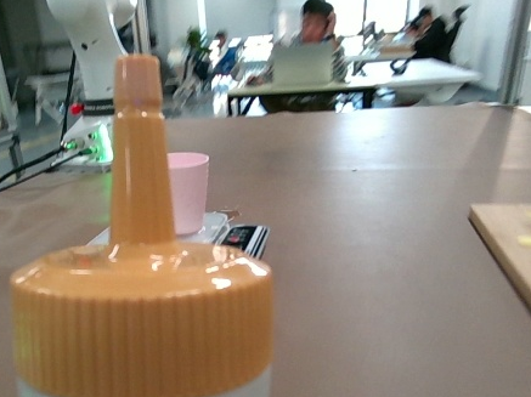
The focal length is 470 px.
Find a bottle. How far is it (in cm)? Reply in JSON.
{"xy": [141, 338], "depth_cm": 6.7}
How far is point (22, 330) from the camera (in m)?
0.08
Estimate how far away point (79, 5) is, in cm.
89.9
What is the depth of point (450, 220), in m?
0.63
